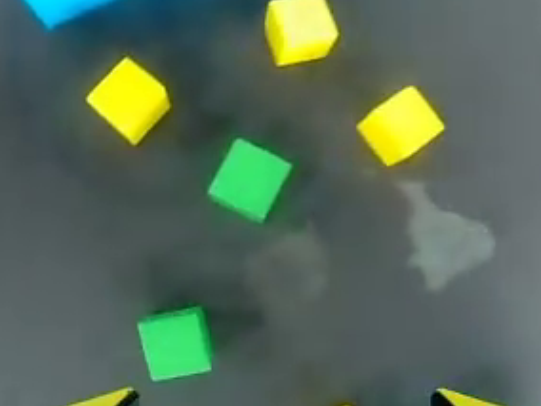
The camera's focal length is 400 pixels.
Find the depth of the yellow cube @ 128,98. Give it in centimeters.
approx. 17.6cm
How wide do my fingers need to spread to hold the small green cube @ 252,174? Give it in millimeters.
approx. 29mm
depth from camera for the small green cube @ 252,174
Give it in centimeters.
approx. 18.6cm
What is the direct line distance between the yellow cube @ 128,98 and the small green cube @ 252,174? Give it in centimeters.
approx. 7.5cm
